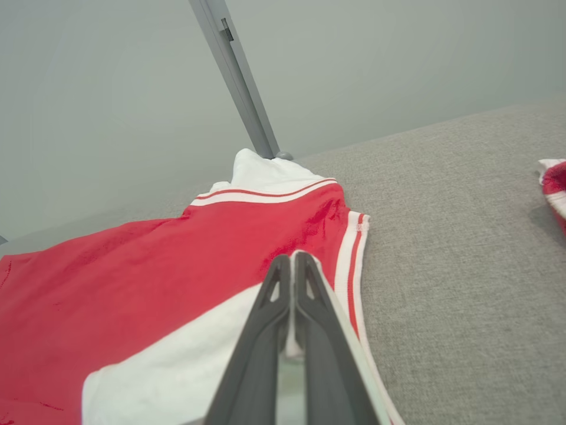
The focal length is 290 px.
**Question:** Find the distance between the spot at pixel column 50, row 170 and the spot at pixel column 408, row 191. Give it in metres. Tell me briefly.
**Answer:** Around 0.929 metres.

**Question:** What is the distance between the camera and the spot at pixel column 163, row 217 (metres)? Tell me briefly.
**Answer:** The spot at pixel column 163, row 217 sits about 0.333 metres away.

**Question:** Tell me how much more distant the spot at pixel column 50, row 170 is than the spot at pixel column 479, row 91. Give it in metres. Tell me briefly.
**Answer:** The spot at pixel column 50, row 170 is farther by 0.239 metres.

